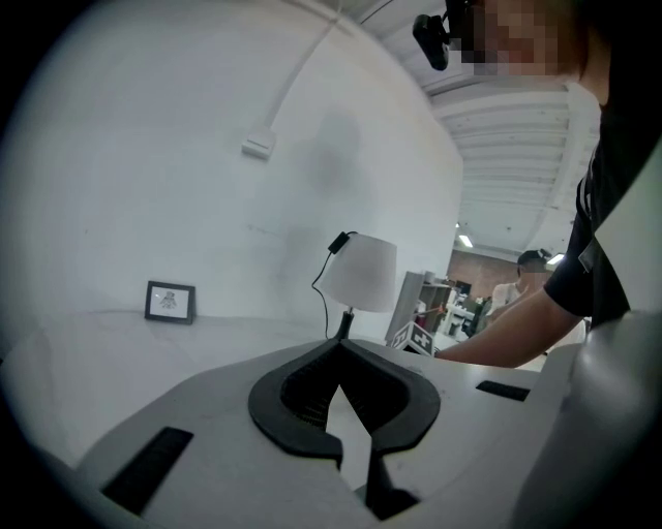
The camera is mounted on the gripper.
The spot at (x=465, y=294) farther than the spot at (x=340, y=222) by?
(A) 136 inches
(B) 566 inches
(C) 1155 inches
(D) 278 inches
=> A
Between the spot at (x=340, y=222) and the spot at (x=465, y=294), what's the distance?
(A) 149 inches
(B) 219 inches
(C) 322 inches
(D) 102 inches
=> B
From the camera's point of view, is the spot at (x=379, y=151) or the spot at (x=221, y=299) farther away?
(A) the spot at (x=221, y=299)
(B) the spot at (x=379, y=151)
=> B
How far does the spot at (x=479, y=282) lie from the point of view of this shot?
(A) 151 inches
(B) 85 inches
=> A
Between the spot at (x=463, y=232) and the spot at (x=479, y=282), how far is it?
(A) 69 inches
(B) 118 inches
(C) 41 inches
=> A
Is the spot at (x=416, y=240) or is the spot at (x=463, y=232) the farther one from the camera?
(A) the spot at (x=416, y=240)
(B) the spot at (x=463, y=232)
=> B
Can you estimate how far the spot at (x=221, y=299) is from the spot at (x=379, y=151)?
(A) 37 inches
(B) 57 inches
(C) 16 inches
(D) 24 inches
=> A
